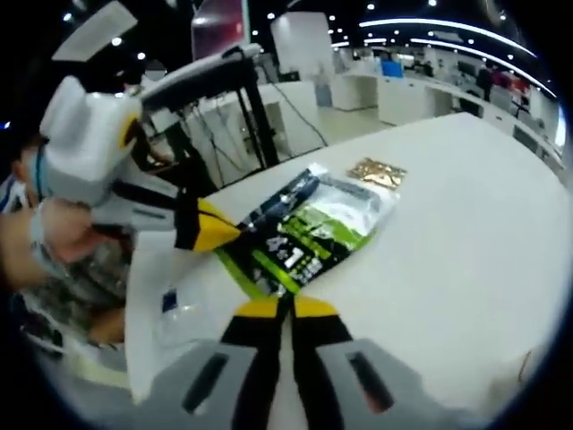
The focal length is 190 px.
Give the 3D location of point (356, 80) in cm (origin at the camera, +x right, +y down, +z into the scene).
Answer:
(118.9, -227.4, 242.2)

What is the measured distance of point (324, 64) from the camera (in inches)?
103.67

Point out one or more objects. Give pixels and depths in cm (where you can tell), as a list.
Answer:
- table (466, 224)
- gold sachet (377, 172): 21.2 cm

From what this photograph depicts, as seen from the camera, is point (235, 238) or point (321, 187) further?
point (321, 187)

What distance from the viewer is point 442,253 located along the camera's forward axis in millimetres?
116

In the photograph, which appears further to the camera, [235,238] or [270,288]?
[235,238]

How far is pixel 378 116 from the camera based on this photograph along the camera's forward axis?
2525 millimetres

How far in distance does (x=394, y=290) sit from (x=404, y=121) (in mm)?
2660

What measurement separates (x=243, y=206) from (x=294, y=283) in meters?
0.118

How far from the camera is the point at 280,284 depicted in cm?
13.1

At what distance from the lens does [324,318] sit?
0.079 m

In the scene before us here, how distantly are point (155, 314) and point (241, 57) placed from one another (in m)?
0.332

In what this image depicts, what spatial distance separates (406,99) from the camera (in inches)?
66.28

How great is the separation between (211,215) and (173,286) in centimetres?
8.2

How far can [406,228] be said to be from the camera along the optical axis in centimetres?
14.4

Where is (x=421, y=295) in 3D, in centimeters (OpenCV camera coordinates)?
(9.7, 5.9, 10.0)

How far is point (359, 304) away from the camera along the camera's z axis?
11.0 centimetres

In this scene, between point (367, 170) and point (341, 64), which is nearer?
point (367, 170)
